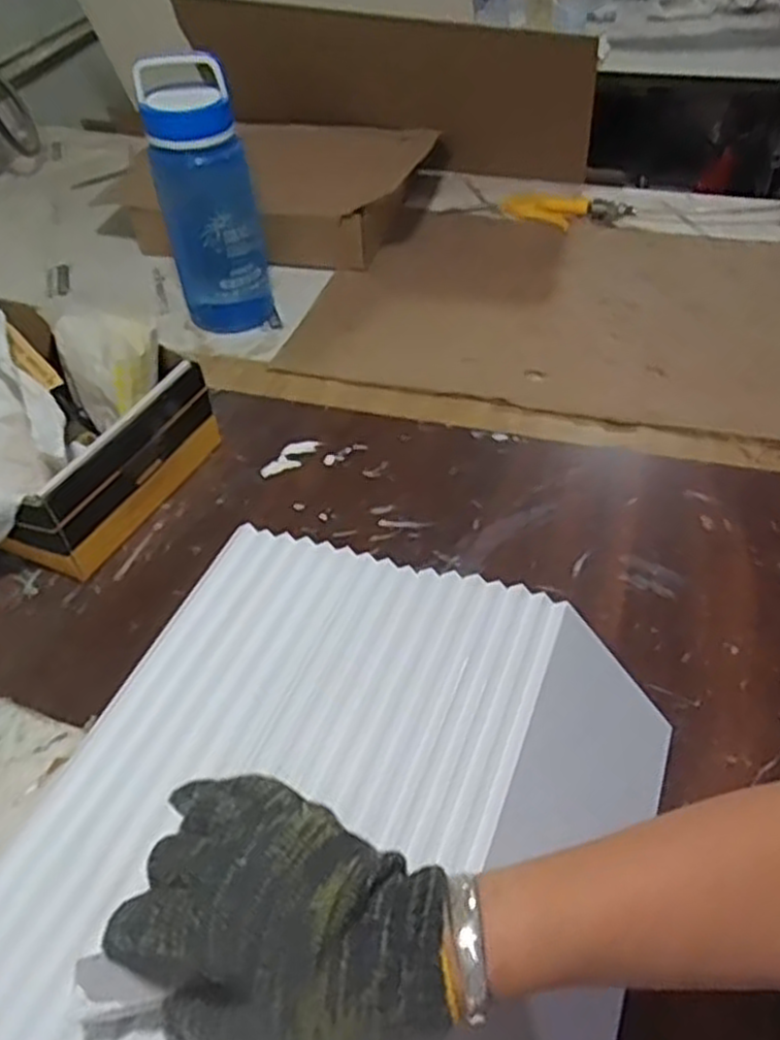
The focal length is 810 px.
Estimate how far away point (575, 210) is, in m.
1.16
